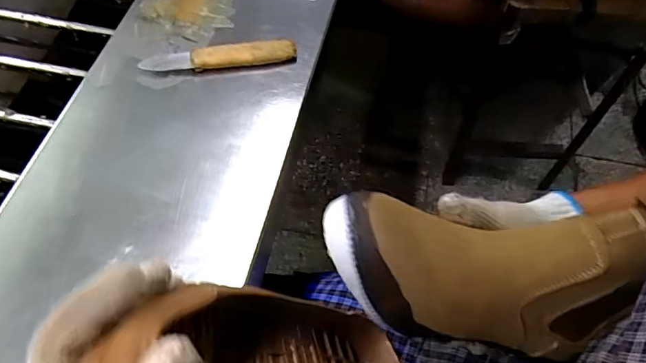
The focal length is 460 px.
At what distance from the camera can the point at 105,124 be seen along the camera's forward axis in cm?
46.9

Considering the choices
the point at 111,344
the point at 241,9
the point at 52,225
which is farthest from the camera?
the point at 241,9

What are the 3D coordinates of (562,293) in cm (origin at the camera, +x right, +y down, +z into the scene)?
(16.7, 7.7, 31.8)

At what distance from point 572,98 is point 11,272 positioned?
1.401m

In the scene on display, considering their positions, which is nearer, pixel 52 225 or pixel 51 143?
pixel 52 225

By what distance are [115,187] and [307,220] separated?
776 mm

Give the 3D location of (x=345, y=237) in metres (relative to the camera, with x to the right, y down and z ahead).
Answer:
(0.014, 0.034, 0.281)

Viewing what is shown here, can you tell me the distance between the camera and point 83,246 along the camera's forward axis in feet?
1.334

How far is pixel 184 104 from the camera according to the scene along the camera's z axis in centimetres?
48.1

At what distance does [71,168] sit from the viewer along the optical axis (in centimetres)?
44.1

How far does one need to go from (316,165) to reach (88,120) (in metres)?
0.817

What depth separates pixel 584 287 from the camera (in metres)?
0.317

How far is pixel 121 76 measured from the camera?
19.80 inches

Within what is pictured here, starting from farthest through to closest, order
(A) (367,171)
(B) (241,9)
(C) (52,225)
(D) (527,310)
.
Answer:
(A) (367,171) > (B) (241,9) > (C) (52,225) > (D) (527,310)

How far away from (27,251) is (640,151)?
57.76 inches

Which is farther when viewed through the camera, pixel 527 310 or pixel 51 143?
pixel 51 143

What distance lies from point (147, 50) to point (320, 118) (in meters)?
0.851

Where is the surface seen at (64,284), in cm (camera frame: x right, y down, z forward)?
(-20.9, 8.3, 38.7)

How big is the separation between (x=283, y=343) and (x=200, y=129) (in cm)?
22.8

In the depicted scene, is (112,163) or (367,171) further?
(367,171)

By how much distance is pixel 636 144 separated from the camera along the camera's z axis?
1.314m

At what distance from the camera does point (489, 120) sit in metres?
1.389

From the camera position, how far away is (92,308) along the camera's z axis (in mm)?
220
